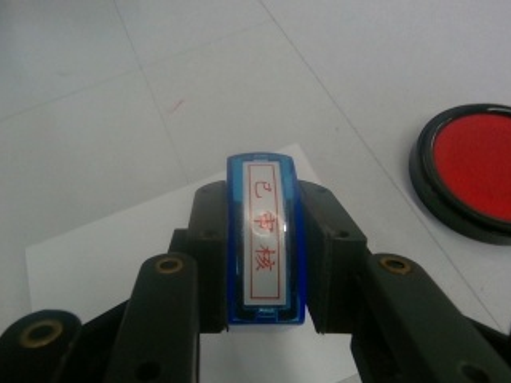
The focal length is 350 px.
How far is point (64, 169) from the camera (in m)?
0.190
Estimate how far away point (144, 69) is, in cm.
21.8
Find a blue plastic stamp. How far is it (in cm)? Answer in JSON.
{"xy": [265, 238], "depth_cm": 8.9}
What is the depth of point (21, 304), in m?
0.160
